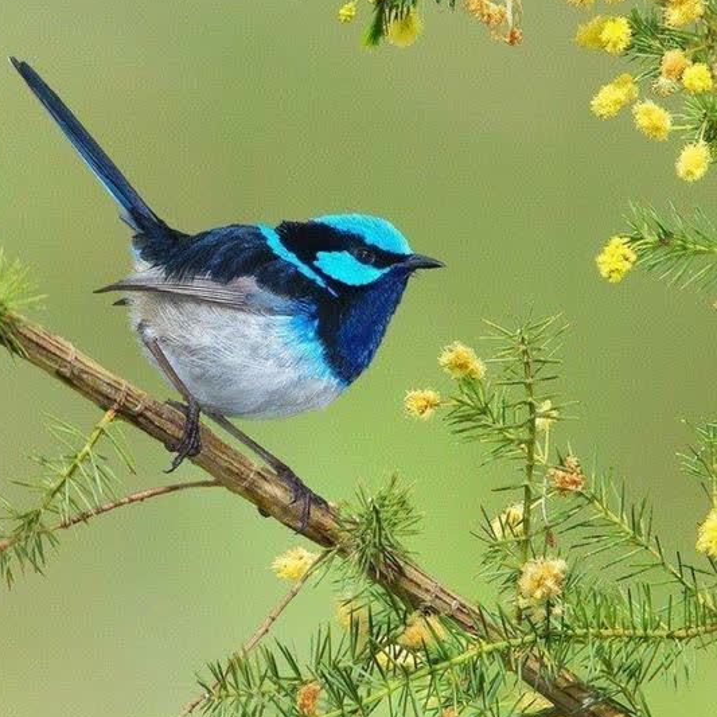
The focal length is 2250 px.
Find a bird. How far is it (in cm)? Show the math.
Location: (249, 304)
Edges: (11, 62), (358, 373)
Size in the image = sqrt((358 - 11)**2 + (373 - 62)**2) = 466 px
Actual size ~ 12.2 cm
Distance from the camera = focal length * actual size / size in the image = 2250 * 12.2 / 466 = 58.9 cm
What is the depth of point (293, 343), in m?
0.587
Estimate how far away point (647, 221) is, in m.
0.426
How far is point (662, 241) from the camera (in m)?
0.424
